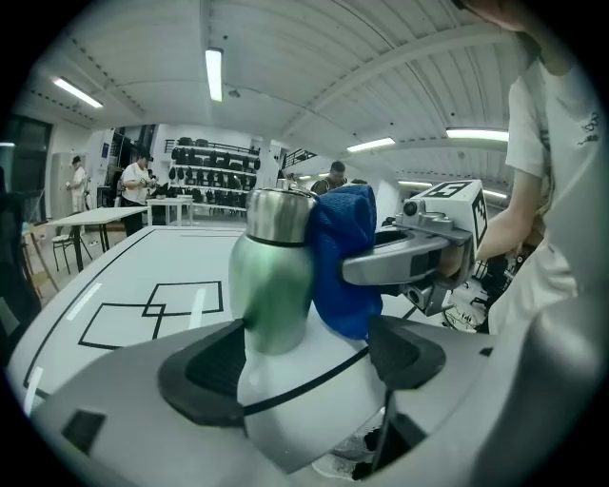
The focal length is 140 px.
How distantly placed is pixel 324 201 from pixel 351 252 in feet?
0.15

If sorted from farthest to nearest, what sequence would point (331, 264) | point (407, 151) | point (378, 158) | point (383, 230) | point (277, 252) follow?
point (378, 158), point (407, 151), point (383, 230), point (331, 264), point (277, 252)

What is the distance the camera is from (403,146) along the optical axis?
239.4 cm

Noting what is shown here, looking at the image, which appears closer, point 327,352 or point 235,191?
point 327,352

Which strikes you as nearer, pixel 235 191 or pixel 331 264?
pixel 331 264

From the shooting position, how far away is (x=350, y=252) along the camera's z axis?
4.48 inches

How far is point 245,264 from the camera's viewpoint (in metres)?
0.09

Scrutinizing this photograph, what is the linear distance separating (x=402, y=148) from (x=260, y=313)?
3825mm

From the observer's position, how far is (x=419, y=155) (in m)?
2.48

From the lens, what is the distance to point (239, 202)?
3076 mm

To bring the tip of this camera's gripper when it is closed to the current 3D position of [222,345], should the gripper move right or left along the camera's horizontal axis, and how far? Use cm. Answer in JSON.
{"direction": "left", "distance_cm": 5.2}

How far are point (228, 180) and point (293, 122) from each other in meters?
1.93

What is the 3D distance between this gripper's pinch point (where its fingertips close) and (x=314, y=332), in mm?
51

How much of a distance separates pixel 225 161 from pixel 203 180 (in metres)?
0.61

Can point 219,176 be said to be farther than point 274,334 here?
Yes

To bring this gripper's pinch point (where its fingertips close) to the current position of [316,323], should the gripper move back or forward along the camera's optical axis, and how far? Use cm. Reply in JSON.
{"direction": "forward", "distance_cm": 4.3}

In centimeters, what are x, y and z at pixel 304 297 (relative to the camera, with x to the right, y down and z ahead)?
(-0.1, 4.1, 10.9)

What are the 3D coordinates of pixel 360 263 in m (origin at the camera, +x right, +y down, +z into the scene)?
(0.042, 0.014, 0.107)

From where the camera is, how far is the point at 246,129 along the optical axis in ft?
9.20

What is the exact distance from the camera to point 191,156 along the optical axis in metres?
2.15

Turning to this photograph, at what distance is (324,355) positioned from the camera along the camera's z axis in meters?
0.12

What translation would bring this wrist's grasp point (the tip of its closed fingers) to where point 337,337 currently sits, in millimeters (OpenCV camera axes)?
(25, 45, 27)

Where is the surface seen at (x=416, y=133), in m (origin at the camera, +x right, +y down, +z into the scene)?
(2.080, -2.134, 1.903)

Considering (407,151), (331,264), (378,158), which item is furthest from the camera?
(378,158)

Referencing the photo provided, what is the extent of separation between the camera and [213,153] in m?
2.34

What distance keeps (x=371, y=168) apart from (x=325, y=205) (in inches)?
206.53

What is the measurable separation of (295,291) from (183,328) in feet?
0.39
